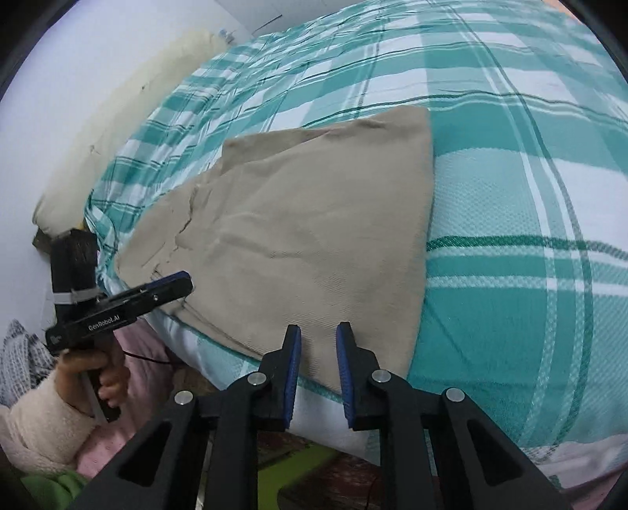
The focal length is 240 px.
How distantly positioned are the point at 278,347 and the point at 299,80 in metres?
0.461

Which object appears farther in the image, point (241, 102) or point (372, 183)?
point (241, 102)

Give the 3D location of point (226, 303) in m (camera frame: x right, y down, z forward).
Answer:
(-0.075, 0.028, 0.185)

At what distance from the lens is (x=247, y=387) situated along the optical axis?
0.074 metres

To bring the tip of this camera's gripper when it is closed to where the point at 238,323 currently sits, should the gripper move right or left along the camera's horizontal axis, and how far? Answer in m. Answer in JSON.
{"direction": "left", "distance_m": 0.061}

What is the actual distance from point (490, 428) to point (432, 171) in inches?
5.77

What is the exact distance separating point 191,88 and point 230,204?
37.96 inches

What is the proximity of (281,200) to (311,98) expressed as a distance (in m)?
0.216

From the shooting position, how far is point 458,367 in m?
0.096

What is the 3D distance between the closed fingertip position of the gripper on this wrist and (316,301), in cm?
2.3

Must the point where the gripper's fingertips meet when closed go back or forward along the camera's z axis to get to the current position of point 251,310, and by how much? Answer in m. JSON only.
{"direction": "forward", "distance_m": 0.040}

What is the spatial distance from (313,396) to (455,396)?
0.085 metres

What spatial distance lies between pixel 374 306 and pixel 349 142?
0.144 m

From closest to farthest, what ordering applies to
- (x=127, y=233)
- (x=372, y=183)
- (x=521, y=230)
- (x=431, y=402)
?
(x=431, y=402)
(x=521, y=230)
(x=372, y=183)
(x=127, y=233)

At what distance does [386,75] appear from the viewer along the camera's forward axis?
222 millimetres

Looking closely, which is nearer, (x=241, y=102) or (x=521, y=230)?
(x=521, y=230)

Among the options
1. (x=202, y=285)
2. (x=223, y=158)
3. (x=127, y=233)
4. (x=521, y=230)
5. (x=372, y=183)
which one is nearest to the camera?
(x=521, y=230)

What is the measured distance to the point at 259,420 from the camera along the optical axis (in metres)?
0.066

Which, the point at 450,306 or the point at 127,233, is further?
the point at 127,233

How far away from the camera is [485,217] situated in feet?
0.368

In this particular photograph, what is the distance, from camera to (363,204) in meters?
0.155

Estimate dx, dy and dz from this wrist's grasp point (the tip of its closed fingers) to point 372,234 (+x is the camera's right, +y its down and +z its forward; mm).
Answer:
(32, -58, 13)

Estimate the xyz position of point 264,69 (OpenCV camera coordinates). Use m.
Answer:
(-0.181, -0.675, 0.589)

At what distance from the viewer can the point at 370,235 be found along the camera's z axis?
142 millimetres

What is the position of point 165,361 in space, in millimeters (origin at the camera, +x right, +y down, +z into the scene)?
(-353, 212, 448)

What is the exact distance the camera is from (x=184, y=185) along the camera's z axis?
1.293ft

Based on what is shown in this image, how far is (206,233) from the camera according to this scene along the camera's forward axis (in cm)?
25.5
